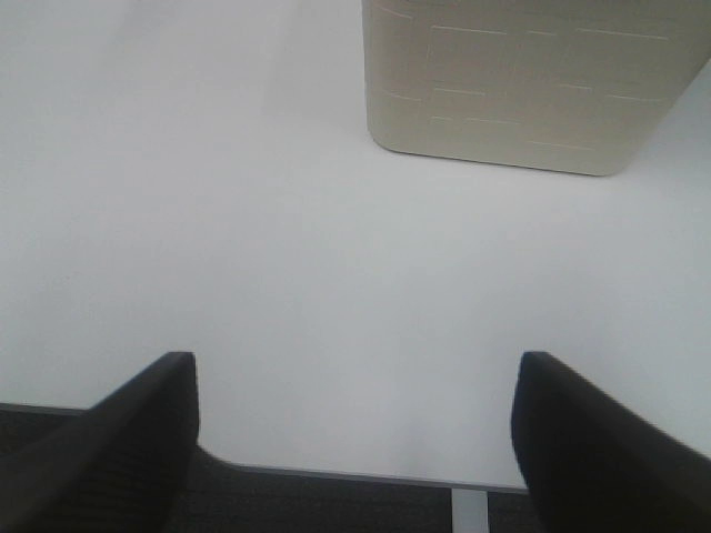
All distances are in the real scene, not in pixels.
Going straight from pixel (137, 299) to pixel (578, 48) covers 13 in.
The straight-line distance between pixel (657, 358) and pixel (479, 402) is 5 in.
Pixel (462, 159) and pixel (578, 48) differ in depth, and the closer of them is pixel (578, 48).
